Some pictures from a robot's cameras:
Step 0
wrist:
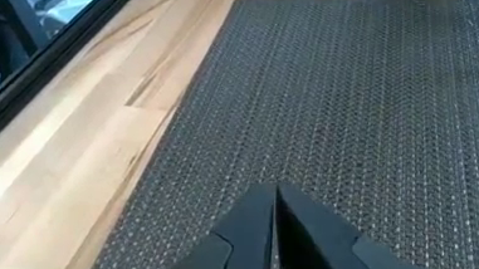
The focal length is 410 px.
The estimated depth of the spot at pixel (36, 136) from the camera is 13.2 inches.
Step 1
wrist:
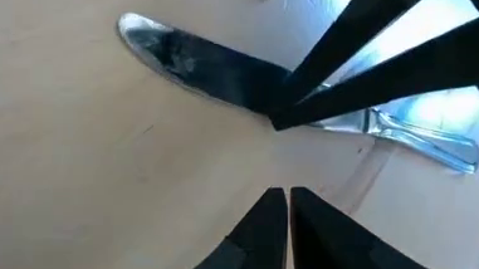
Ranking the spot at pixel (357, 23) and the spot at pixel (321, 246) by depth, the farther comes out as the spot at pixel (357, 23).
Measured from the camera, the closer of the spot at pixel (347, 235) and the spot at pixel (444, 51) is the spot at pixel (347, 235).
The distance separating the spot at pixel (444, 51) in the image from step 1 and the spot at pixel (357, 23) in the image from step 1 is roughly 1.2 inches.
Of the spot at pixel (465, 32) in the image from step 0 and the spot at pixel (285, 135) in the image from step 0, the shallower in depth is the spot at pixel (285, 135) in the image from step 0.
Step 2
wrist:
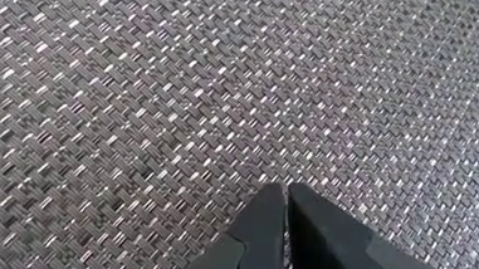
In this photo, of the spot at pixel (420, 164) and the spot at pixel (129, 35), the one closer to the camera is the spot at pixel (129, 35).
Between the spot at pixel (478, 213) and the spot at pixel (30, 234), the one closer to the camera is the spot at pixel (30, 234).
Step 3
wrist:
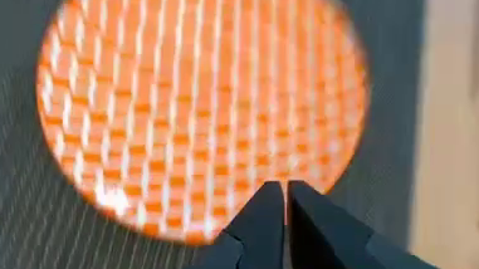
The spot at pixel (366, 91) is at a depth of 12.1 inches.
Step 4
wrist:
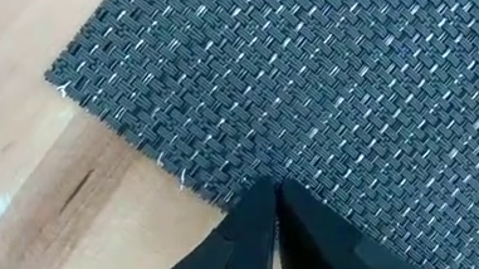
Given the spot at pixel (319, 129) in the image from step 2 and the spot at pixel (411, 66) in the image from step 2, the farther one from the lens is the spot at pixel (411, 66) in the image from step 2.
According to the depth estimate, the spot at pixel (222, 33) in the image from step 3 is 11.8 inches from the camera.
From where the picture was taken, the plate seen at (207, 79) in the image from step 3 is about 11.3 inches away.
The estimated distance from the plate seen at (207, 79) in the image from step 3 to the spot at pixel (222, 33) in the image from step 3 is 1.5 inches.
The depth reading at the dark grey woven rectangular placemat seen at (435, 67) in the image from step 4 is 4.1 inches.
